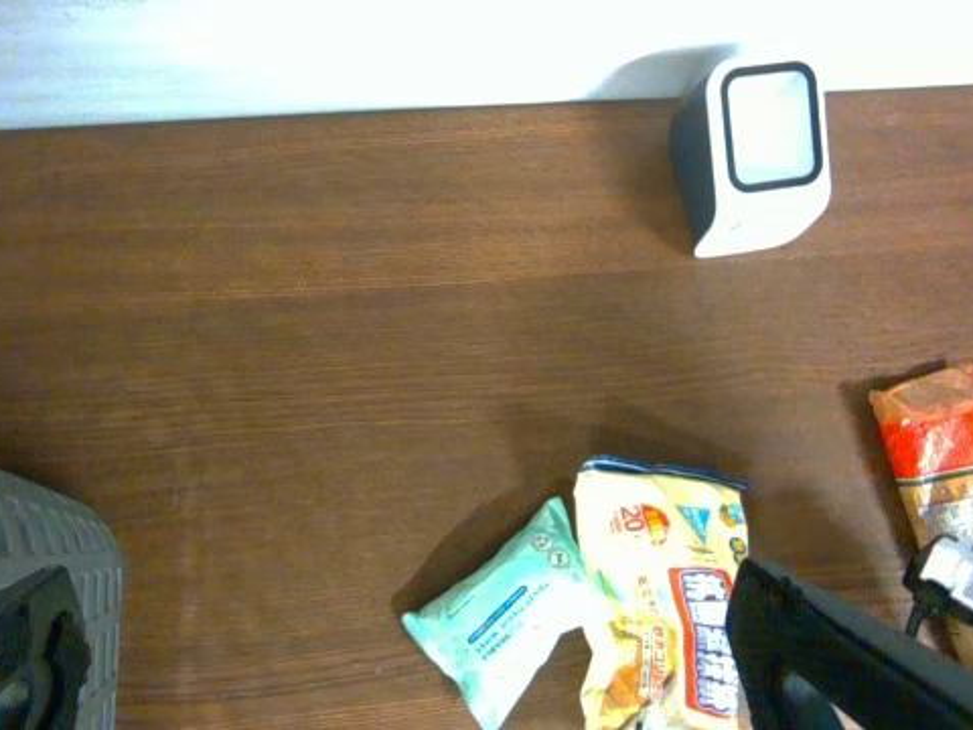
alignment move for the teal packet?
5.1 cm right; 25.6 cm down

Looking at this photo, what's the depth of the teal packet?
41.2 cm

